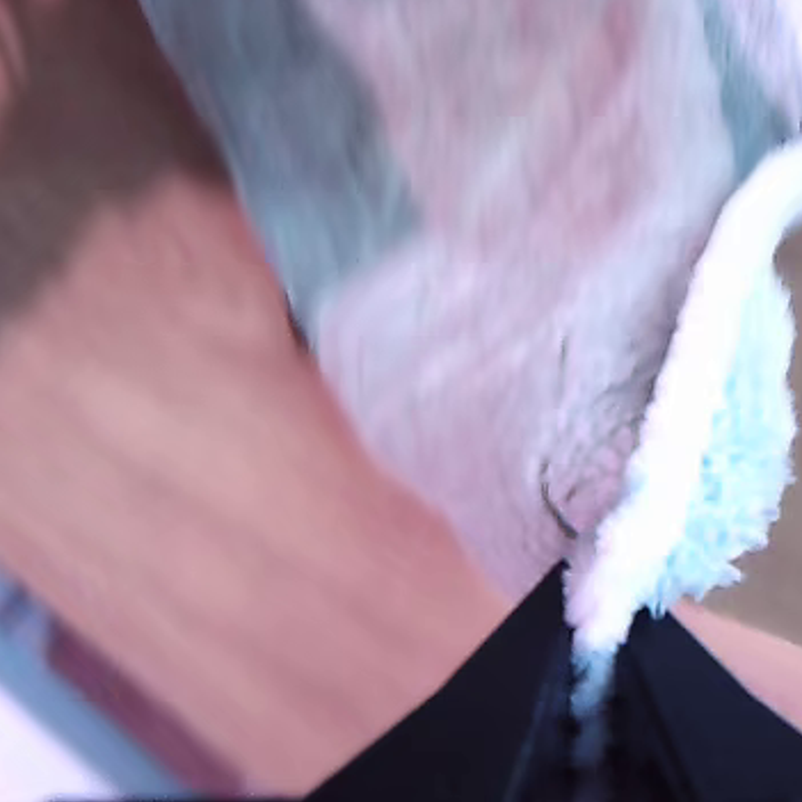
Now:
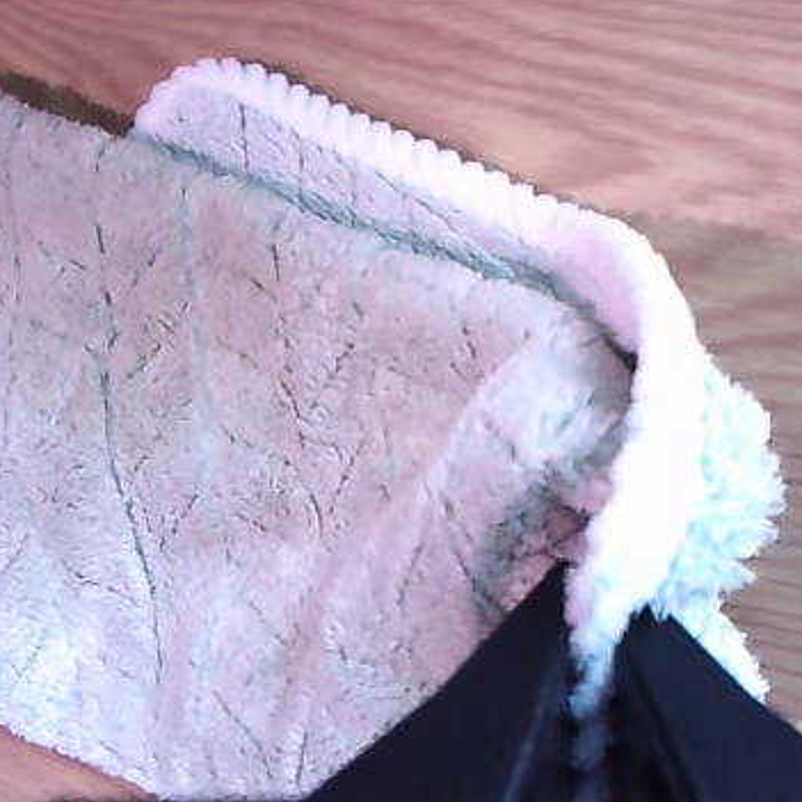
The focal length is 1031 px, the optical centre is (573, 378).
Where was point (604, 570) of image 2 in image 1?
moved
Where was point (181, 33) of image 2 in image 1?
out of view
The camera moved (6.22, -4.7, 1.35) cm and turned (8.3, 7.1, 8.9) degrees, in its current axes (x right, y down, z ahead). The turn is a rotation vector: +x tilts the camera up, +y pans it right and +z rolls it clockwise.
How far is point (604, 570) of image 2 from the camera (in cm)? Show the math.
In image 1: it moved, so can't triangulate
Depth ≈ 10.6 cm
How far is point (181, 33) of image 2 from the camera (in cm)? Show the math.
In image 1: out of view, so can't triangulate
Depth ≈ 24.0 cm
